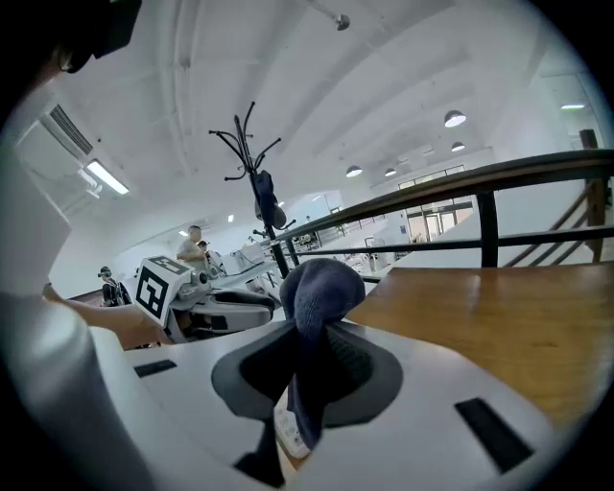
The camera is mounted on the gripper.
est. distance the dark blue cloth near (321, 288) to the spot at (279, 117) - 4.954 m.
viewer distance to the spot at (425, 296) - 0.301 m.
nearer to lens (the spot at (340, 268) / the coat stand) - The spot at (340, 268).
